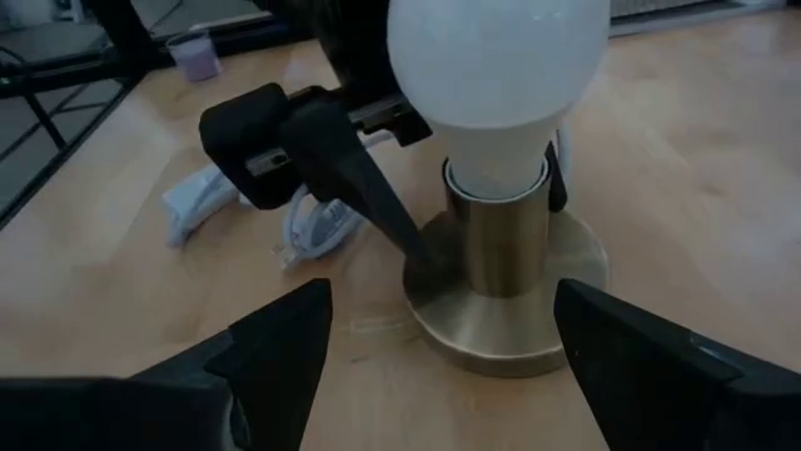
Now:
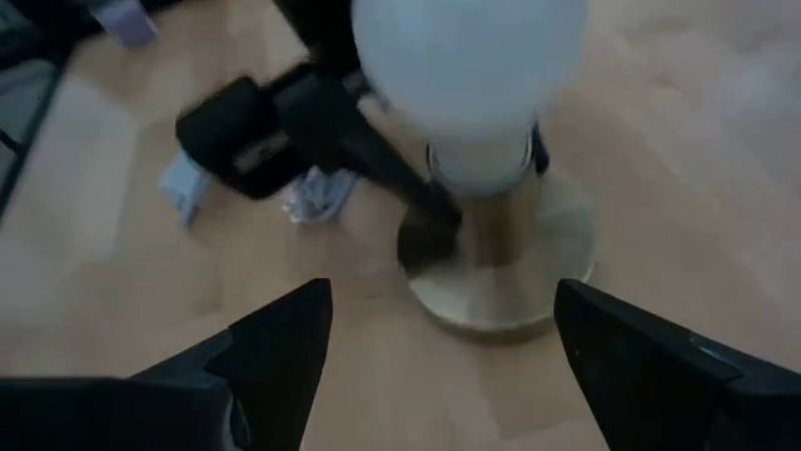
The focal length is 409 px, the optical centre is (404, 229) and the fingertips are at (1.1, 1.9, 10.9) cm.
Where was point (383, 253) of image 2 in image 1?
[381, 306]
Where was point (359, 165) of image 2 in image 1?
[352, 196]
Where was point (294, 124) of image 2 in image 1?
[295, 146]
